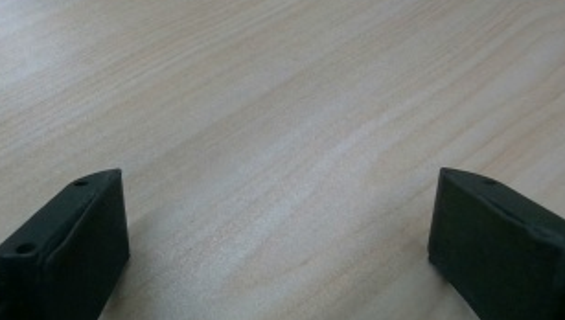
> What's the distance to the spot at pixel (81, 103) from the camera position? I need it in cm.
12.3
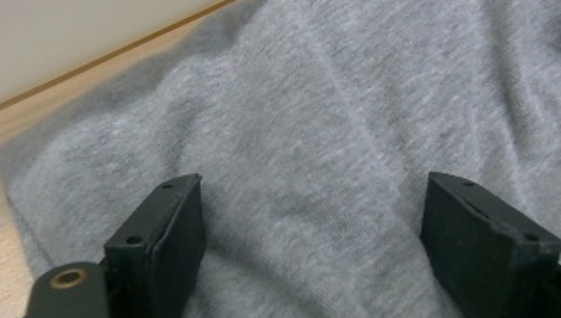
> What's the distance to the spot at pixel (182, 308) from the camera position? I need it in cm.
7.6
